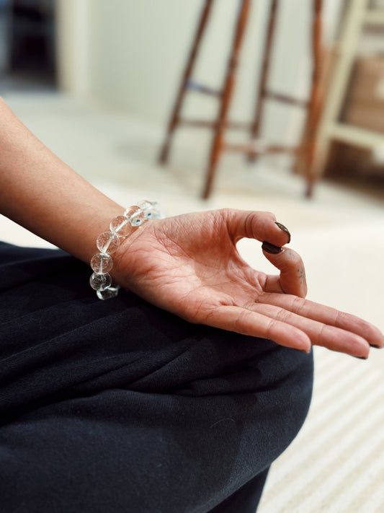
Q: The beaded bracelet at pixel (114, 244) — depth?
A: approximately 433 millimetres
